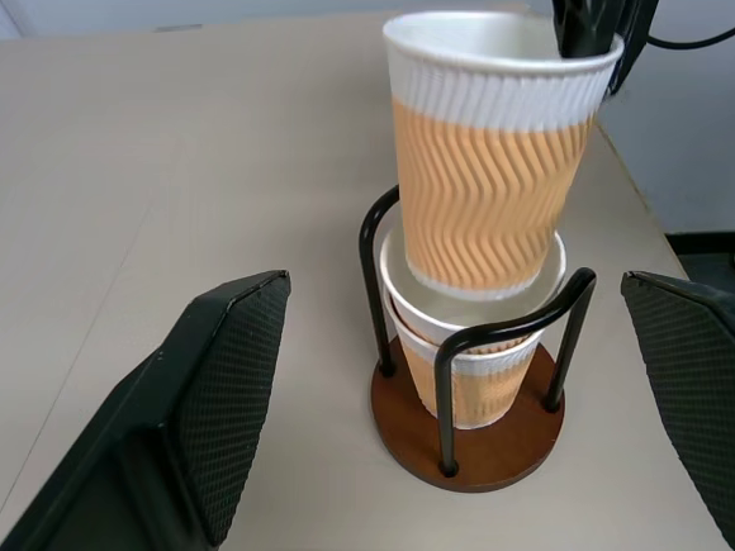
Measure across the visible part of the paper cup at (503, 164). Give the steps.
Actual size ≈ 9.8 cm
Opposite edges: (503, 13), (503, 297)
Size in the image = 297 - 13 = 284 px
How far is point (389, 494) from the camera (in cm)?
24.5
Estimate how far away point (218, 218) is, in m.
0.392
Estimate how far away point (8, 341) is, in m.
0.327
